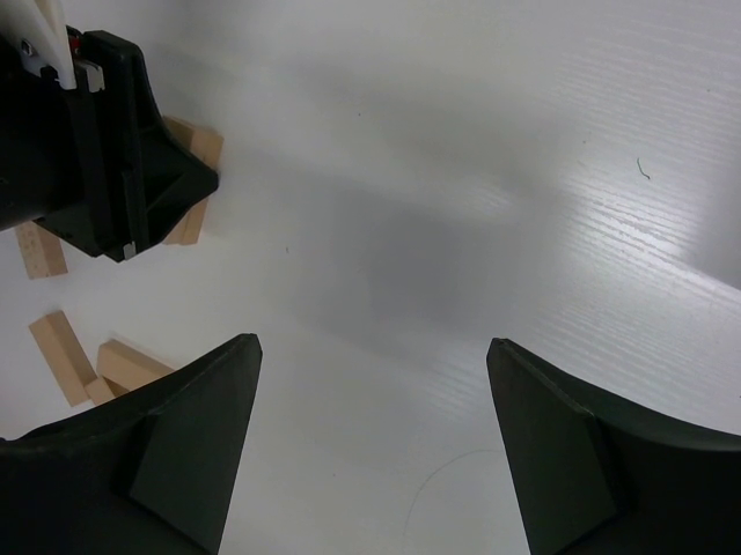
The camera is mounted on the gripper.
What would you say the width of the block @ column 52, row 332 is (centimetres)? Just the number.
2.8
Measure longest side of the block @ column 52, row 332. (in centimetres) Just the number.
7.3
How far off is the block @ column 52, row 332 from whoever took this picture (centimetres)? Just the number.
35.5
